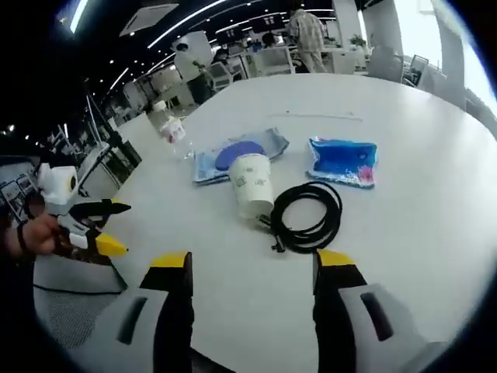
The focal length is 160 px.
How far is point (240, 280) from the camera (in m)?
0.190
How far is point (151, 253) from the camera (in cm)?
25.0
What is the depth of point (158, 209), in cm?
32.7
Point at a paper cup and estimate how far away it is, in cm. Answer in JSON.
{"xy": [249, 171], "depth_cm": 23.8}
